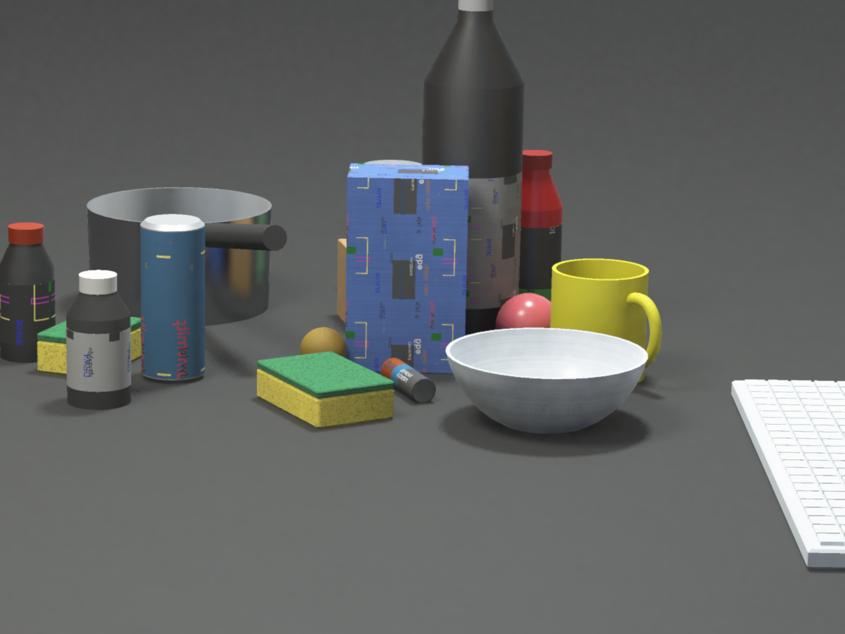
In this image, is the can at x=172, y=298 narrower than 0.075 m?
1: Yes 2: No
1
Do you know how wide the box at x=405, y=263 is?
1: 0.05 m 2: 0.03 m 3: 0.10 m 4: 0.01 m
3
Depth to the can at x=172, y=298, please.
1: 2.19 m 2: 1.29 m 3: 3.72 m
1
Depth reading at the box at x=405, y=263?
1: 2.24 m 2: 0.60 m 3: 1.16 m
1
